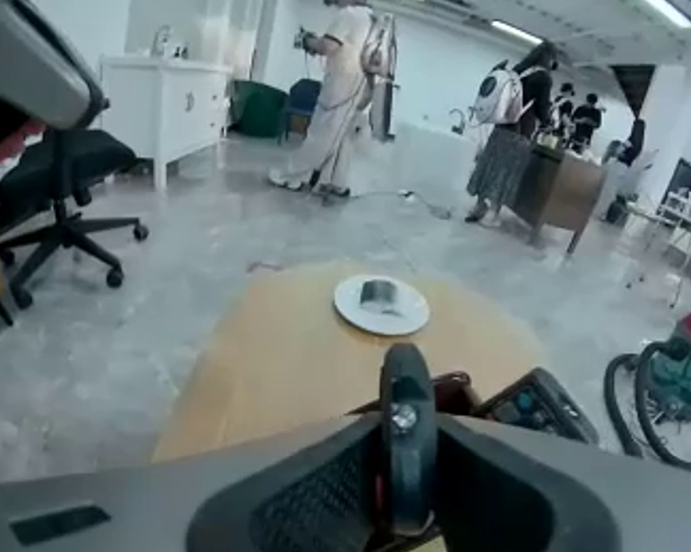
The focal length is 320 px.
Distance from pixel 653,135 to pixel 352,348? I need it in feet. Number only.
17.7

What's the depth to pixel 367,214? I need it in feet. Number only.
7.2

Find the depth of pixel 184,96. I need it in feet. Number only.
6.3

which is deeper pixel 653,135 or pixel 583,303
pixel 653,135

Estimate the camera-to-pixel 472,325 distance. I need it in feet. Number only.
1.7

